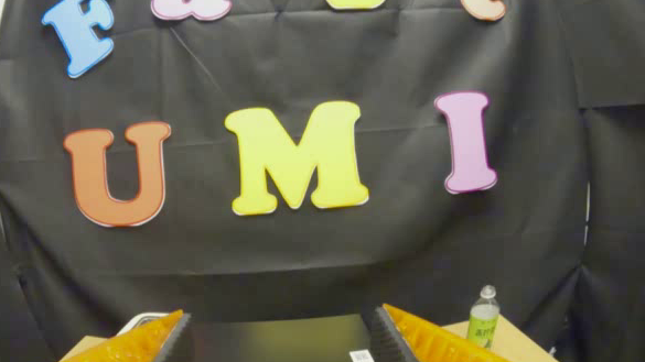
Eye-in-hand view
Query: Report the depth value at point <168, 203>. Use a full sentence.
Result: Point <168, 203> is at a depth of 0.81 m.
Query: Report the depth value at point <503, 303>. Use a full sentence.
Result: Point <503, 303> is at a depth of 0.95 m.
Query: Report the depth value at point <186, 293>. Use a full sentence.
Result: Point <186, 293> is at a depth of 0.82 m.
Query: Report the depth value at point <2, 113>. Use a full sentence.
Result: Point <2, 113> is at a depth of 0.70 m.
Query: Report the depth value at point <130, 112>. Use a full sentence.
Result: Point <130, 112> is at a depth of 0.79 m.
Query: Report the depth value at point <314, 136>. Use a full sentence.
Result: Point <314, 136> is at a depth of 0.86 m.
